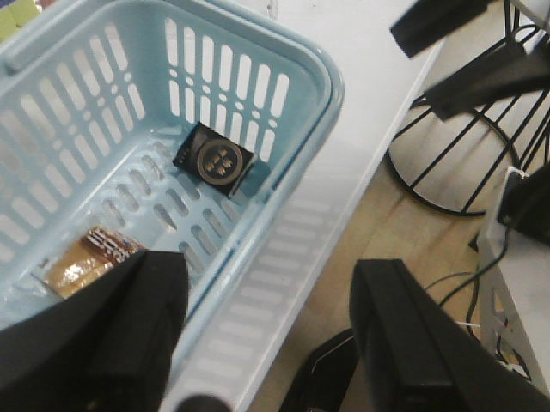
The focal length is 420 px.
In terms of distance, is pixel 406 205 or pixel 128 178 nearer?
pixel 128 178

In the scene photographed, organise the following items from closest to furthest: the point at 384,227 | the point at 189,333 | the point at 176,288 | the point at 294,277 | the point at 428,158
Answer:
the point at 176,288 < the point at 189,333 < the point at 294,277 < the point at 384,227 < the point at 428,158

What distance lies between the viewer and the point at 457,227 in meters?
1.356

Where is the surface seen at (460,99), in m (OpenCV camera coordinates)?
(0.095, -0.046, 0.220)

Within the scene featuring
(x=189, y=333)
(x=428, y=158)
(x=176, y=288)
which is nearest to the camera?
(x=176, y=288)

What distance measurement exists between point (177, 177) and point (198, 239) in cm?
7.7

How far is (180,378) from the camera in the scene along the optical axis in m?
0.380

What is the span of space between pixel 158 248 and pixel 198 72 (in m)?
0.179

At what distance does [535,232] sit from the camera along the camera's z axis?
403mm

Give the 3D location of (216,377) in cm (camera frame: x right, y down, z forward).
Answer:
(-5.3, 17.0, 38.4)

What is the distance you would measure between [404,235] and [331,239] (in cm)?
93.9

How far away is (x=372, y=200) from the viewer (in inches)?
54.35

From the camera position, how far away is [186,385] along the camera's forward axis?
378 mm

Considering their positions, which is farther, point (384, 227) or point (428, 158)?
point (428, 158)

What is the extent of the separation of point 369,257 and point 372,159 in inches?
34.36

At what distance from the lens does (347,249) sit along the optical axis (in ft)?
4.254

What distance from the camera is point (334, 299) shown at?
4.007ft

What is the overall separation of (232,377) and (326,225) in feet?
0.591

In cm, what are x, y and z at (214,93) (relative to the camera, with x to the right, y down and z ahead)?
(-6.1, -9.5, 42.2)

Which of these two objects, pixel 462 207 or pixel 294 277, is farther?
pixel 462 207

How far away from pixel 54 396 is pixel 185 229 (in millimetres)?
373

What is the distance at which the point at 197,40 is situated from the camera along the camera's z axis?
0.377 meters

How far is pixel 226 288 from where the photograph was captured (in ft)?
0.792
